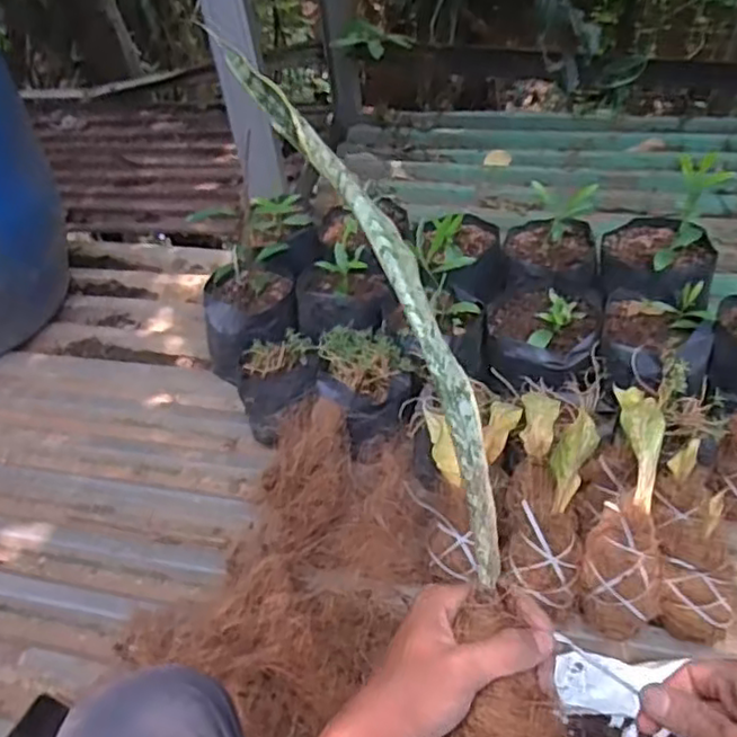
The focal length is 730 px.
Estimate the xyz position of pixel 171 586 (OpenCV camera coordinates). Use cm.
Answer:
(-25.8, 28.6, 95.9)

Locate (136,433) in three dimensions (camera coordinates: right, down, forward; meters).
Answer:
(-0.358, 0.100, 1.129)

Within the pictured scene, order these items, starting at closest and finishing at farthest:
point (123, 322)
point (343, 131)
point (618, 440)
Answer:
point (618, 440) < point (123, 322) < point (343, 131)

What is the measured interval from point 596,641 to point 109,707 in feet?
1.876

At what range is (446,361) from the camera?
16.53 inches

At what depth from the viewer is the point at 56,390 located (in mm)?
1218

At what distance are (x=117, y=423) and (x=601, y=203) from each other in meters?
0.955

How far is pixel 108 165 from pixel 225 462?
0.981m

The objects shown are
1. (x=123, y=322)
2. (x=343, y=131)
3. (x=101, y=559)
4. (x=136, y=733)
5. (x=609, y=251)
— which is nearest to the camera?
(x=136, y=733)

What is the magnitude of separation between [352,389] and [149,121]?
122.3 centimetres

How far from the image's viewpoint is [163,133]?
1794 millimetres

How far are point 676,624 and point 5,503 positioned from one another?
91.0 cm

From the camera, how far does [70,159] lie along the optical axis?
173.9cm

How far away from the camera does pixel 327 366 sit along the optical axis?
1017 millimetres

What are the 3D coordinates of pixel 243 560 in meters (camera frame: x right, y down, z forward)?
(-0.150, 0.232, 0.881)

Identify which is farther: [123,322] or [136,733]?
[123,322]

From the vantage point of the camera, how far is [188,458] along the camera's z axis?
42.31 inches

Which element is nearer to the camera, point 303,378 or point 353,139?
point 303,378

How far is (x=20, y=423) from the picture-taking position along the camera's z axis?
3.848ft

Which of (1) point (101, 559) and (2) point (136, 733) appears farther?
(1) point (101, 559)

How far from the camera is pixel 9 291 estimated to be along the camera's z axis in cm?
119.8

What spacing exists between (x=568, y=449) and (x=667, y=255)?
0.433m

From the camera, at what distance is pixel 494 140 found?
1.641 m
